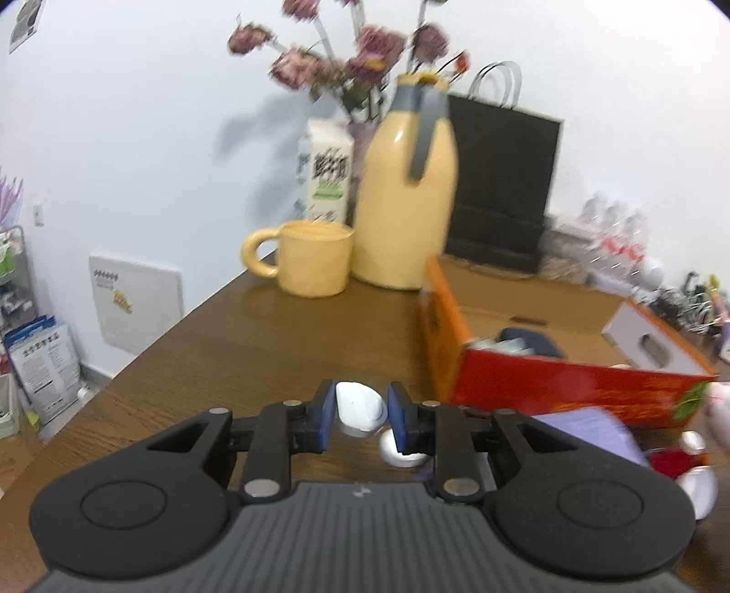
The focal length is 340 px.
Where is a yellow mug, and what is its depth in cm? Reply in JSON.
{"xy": [315, 257], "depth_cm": 40.0}
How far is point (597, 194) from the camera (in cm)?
57.7
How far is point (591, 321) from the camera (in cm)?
42.9
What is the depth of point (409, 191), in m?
0.425
